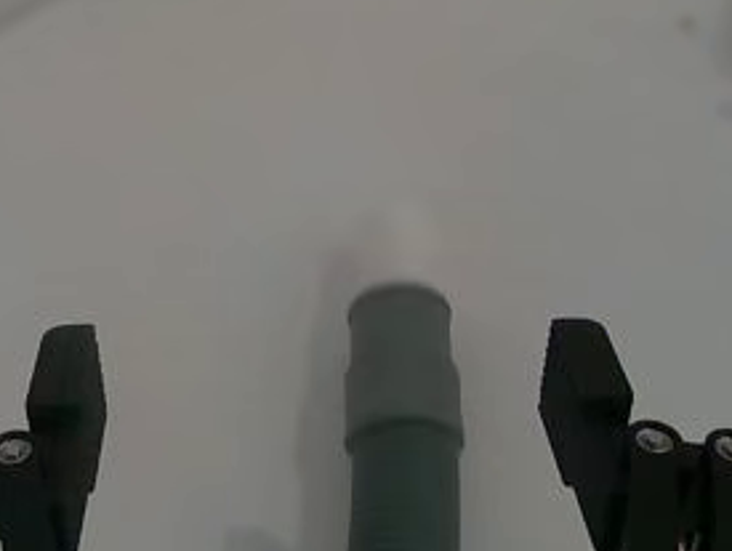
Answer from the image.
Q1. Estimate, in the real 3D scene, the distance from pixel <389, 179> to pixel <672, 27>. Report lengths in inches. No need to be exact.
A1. around 5 in

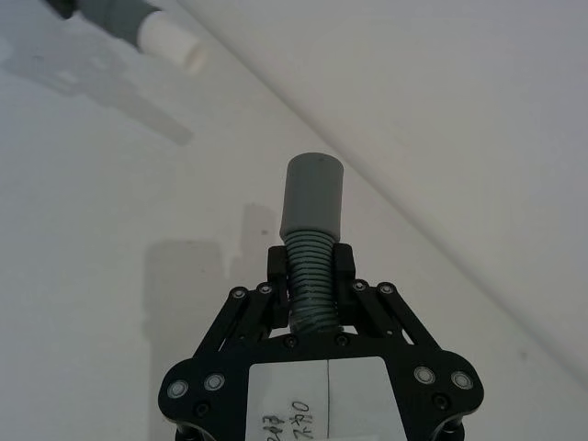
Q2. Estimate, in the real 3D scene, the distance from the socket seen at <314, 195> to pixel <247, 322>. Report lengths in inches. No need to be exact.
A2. around 3 in

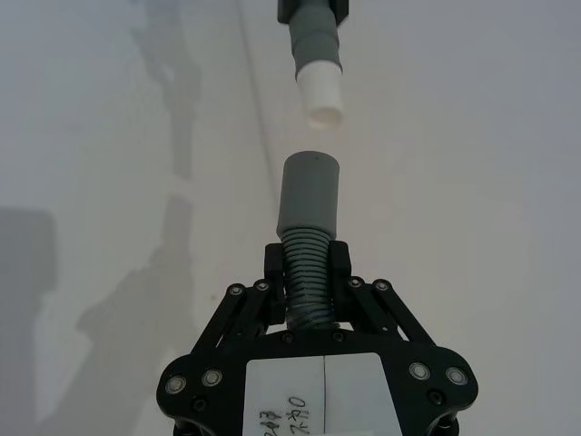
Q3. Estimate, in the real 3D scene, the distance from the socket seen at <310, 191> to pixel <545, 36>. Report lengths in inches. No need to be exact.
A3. around 15 in

